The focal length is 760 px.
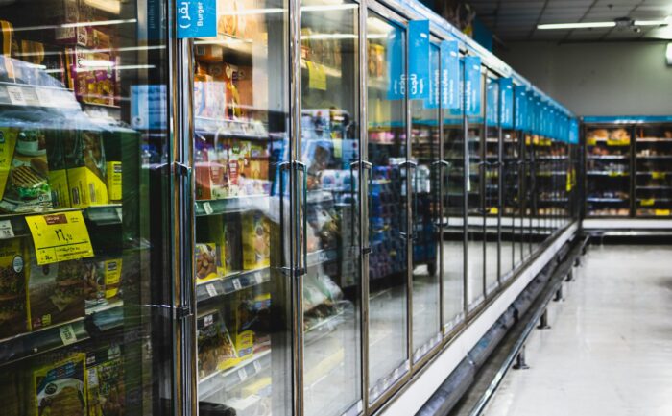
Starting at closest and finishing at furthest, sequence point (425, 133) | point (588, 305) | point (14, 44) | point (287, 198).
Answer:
1. point (14, 44)
2. point (287, 198)
3. point (425, 133)
4. point (588, 305)

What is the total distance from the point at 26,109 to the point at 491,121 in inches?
217

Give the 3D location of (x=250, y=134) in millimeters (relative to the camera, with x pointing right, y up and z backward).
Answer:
(-325, 276, -2881)

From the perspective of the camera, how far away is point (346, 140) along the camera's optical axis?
3725mm

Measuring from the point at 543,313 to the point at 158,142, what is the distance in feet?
20.1

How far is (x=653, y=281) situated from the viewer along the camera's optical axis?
416 inches

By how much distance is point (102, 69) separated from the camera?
6.88 ft

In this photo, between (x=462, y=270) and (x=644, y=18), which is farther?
(x=644, y=18)

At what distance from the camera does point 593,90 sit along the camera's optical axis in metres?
17.0

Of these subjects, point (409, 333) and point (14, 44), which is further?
point (409, 333)

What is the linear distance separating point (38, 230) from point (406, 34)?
2640mm

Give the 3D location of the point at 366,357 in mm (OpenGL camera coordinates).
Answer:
(134, -664, -3375)

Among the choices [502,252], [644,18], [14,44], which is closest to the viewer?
[14,44]

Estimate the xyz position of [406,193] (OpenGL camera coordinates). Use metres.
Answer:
(0.39, 0.08, -4.18)

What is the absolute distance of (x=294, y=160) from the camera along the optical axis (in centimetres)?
257

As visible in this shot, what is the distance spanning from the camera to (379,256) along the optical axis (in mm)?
4422

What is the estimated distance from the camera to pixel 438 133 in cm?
486

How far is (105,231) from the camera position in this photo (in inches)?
80.3

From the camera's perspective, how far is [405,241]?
415cm

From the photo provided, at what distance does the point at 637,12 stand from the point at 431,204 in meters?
10.6

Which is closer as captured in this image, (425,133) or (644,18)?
(425,133)

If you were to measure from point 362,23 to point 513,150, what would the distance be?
5.31 metres

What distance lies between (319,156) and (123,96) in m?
1.57
